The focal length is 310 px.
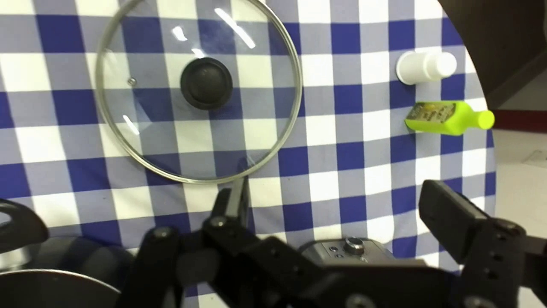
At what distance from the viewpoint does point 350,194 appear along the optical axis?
467 mm

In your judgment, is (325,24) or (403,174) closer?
(325,24)

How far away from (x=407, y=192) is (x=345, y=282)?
1.486 ft

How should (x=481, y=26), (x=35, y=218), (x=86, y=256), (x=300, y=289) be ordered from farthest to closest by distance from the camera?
(x=481, y=26) → (x=86, y=256) → (x=35, y=218) → (x=300, y=289)

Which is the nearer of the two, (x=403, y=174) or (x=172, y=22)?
(x=172, y=22)

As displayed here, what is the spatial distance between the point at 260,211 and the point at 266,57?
208mm

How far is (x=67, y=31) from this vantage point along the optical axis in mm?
354

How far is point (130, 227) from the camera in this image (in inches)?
16.03

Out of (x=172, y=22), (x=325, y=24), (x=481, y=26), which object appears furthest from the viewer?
(x=481, y=26)

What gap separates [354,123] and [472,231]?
33.5 centimetres

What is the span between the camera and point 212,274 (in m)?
0.11

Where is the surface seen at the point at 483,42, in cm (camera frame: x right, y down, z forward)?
(86.9, -46.9, 130.9)

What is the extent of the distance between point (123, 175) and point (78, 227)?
0.281ft

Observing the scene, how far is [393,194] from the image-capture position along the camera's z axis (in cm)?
48.3

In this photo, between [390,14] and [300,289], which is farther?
[390,14]

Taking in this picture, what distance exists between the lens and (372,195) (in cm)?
47.5

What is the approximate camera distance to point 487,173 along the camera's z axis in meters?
0.52

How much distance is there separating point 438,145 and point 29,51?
553 mm

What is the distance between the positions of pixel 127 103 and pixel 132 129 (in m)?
0.03

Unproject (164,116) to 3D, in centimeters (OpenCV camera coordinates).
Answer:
(-13.7, -4.9, 39.0)

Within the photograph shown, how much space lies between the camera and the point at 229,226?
0.363ft

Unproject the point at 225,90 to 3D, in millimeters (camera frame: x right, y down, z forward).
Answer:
(-56, -74, 357)

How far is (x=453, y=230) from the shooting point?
5.25 inches
